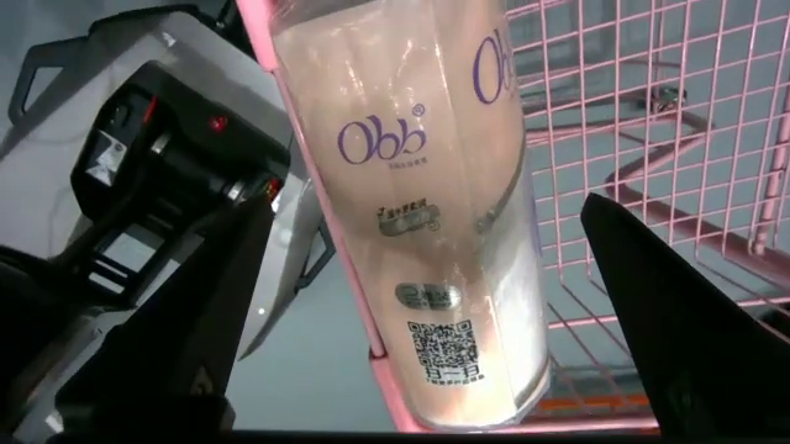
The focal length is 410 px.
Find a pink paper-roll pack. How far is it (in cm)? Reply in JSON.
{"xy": [396, 65], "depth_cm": 11.8}
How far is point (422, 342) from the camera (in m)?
0.168
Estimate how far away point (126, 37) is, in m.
0.543
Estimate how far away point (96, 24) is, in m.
0.569
